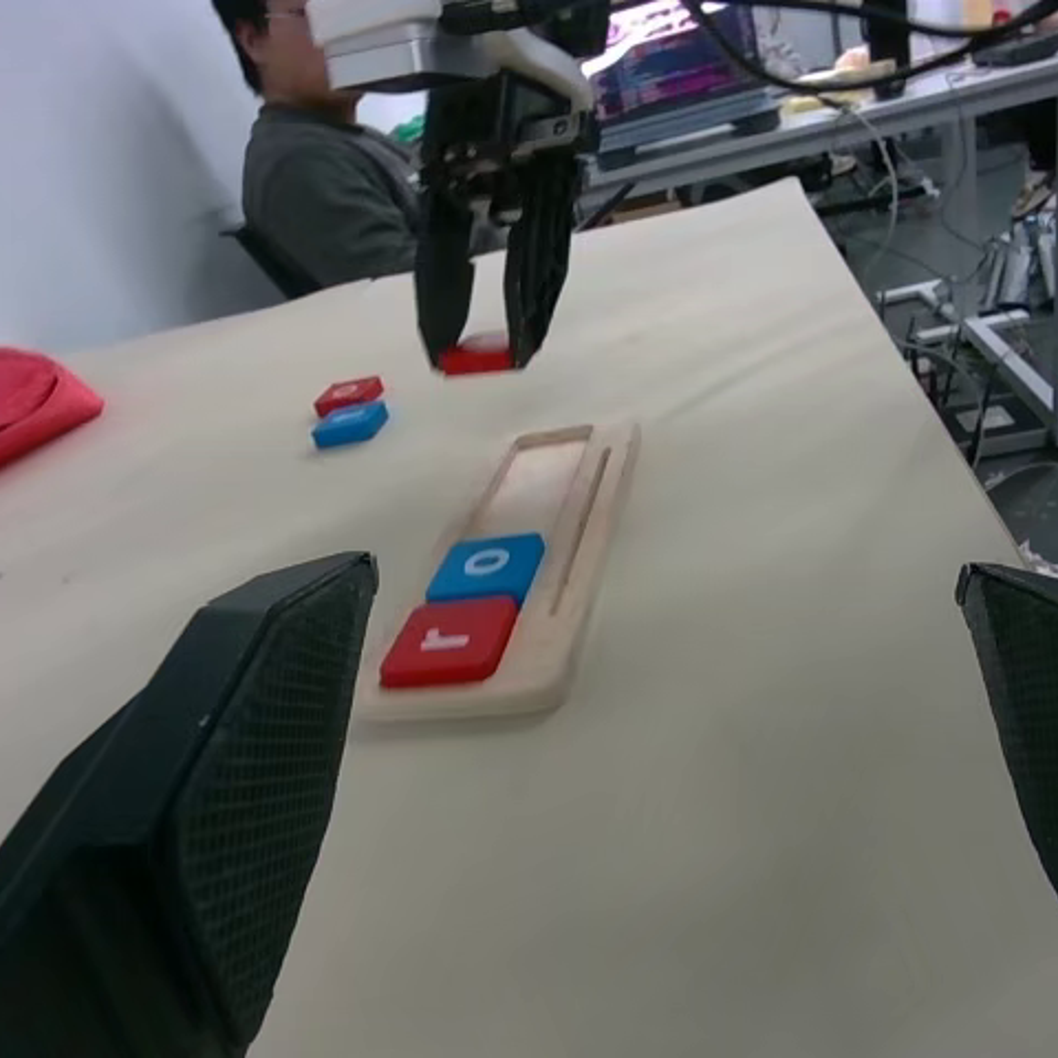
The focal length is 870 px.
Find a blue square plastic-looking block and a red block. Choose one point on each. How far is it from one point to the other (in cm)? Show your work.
Blue square plastic-looking block: pixel (501, 563), depth ≈ 24.3 cm
Red block: pixel (452, 640), depth ≈ 21.3 cm
Difference across the image ≈ 2.0 cm
Depth difference = 24.3 − 21.3 = 3.0 cm
Distance = √(difference across the image² + depth difference²) = √(2.0² + 3.0²) = 3.6 cm
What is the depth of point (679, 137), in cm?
132.7
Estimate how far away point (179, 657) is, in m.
0.069
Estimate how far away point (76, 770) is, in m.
0.060
